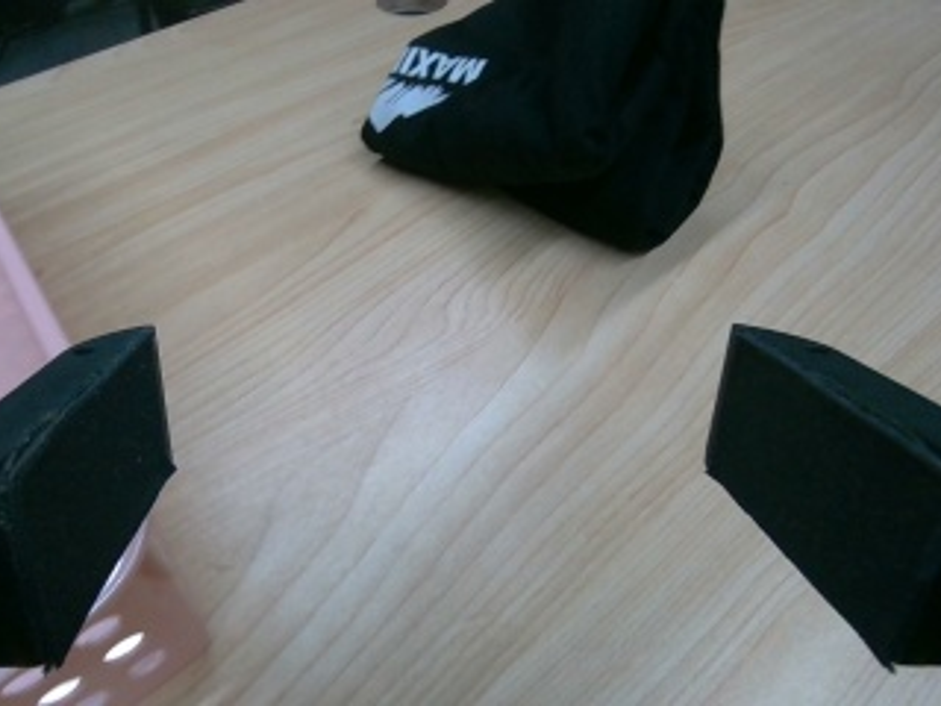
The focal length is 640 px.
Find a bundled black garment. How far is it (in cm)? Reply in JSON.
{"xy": [551, 98], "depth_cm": 23.4}
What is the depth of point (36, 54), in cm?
180.2
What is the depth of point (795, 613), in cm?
17.7
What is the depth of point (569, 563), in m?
0.189
